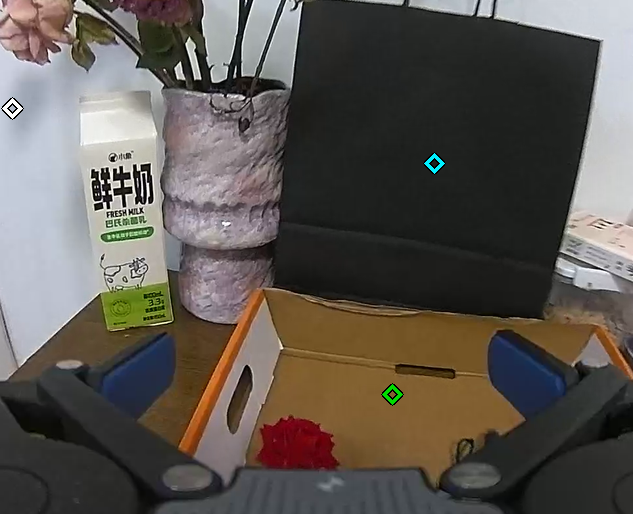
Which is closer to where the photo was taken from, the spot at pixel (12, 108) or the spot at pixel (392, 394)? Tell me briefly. The spot at pixel (392, 394) is closer to the camera.
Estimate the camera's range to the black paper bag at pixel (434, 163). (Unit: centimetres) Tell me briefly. Around 39.4 cm.
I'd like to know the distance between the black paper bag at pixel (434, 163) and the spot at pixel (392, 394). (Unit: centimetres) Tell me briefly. Just about 20.8 cm.
